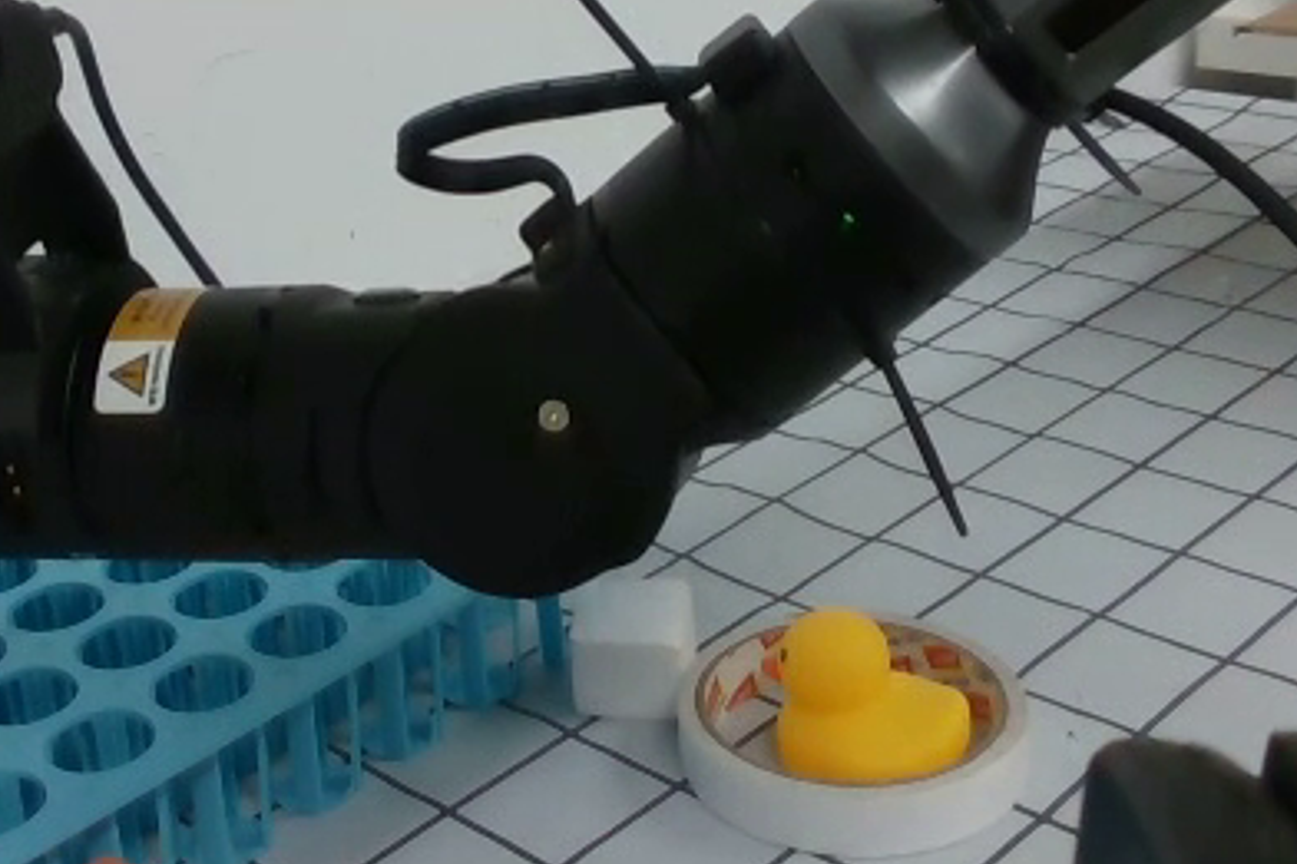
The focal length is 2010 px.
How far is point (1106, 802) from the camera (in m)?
0.109
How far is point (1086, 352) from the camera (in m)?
0.792
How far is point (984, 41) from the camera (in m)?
0.365
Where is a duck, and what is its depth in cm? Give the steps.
Position in the image: (861, 720)
Edges: (785, 696), (964, 696)
Size in pixels = 964 − 785 = 179 px
True size ≈ 4.7 cm
Distance = focal length × true size / size in pixels = 2010 × 4.7 / 179 = 52.8 cm
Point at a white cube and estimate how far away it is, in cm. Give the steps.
Position in the image: (633, 627)
Edges: (570, 647), (693, 647)
Size in pixels = 693 − 570 = 123 px
True size ≈ 3.4 cm
Distance = focal length × true size / size in pixels = 2010 × 3.4 / 123 = 55.6 cm
